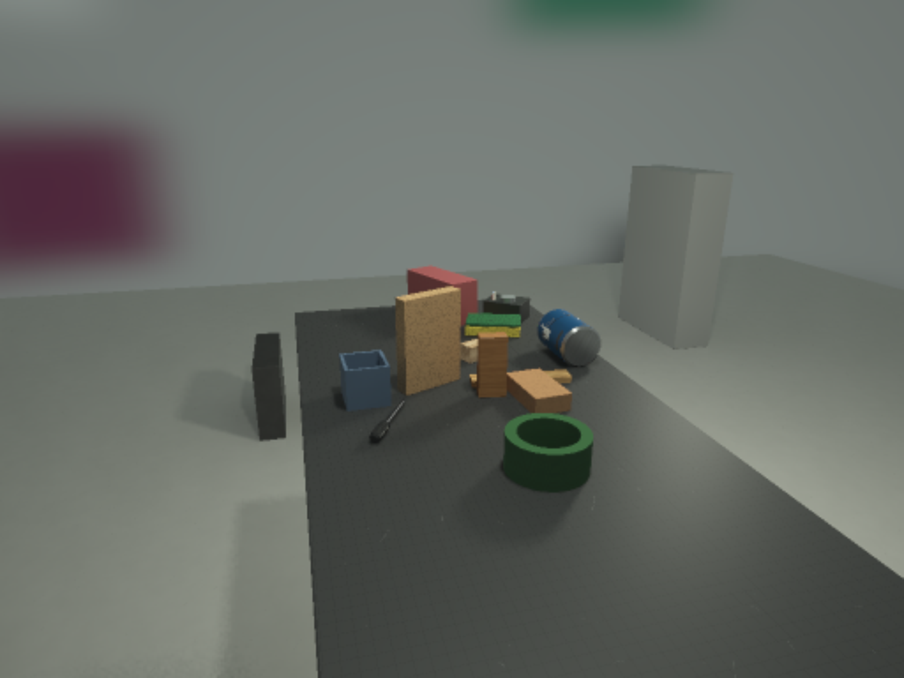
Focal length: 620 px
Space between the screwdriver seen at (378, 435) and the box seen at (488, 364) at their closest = 110 mm
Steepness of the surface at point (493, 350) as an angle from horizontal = 90°
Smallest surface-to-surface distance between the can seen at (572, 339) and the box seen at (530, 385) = 78 mm
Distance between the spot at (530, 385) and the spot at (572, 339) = 161 mm
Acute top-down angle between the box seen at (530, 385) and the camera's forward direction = 20°
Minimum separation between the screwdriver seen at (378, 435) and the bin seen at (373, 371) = 14 mm
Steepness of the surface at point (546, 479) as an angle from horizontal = 90°
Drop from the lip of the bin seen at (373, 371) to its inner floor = 58 mm
